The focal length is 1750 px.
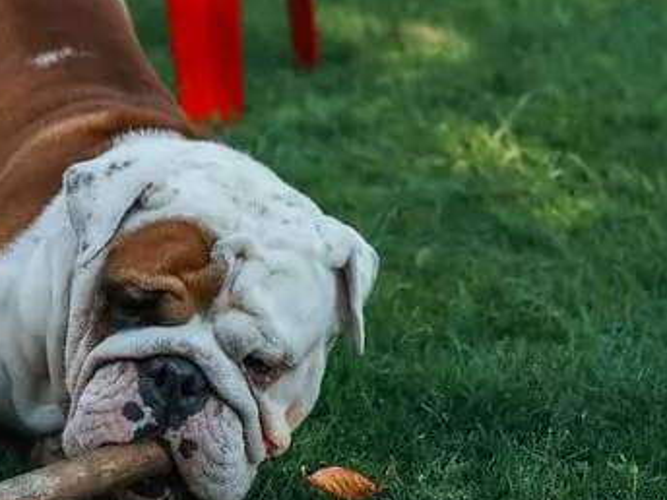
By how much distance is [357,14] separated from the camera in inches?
280

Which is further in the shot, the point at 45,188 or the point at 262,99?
the point at 262,99

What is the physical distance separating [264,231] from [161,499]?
0.51m

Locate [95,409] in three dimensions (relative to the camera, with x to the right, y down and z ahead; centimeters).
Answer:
(-40, 27, 298)

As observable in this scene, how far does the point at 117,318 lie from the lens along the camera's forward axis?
10.1ft

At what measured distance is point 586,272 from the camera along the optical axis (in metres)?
4.52

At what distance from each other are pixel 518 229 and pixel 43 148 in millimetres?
1640

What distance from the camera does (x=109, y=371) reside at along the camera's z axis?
3.00m

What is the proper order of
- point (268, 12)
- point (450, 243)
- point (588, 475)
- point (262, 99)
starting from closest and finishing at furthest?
point (588, 475) → point (450, 243) → point (262, 99) → point (268, 12)

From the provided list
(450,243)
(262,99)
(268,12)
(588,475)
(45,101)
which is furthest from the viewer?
(268,12)

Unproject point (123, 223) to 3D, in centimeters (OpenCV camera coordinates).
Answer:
(-37, -5, 310)

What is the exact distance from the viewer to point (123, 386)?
9.78ft

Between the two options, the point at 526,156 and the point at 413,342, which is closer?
the point at 413,342

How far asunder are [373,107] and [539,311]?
5.98ft

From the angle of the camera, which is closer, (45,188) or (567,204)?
(45,188)

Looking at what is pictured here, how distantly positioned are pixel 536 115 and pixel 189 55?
3.83 feet

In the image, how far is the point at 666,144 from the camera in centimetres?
560

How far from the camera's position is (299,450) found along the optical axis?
3403 mm

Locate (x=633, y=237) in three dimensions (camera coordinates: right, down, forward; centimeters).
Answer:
(81, -3, 479)

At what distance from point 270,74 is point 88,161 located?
3.13 metres

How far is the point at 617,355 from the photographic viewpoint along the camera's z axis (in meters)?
3.91

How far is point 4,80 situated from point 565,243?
162 cm

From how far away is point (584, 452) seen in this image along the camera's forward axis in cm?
342
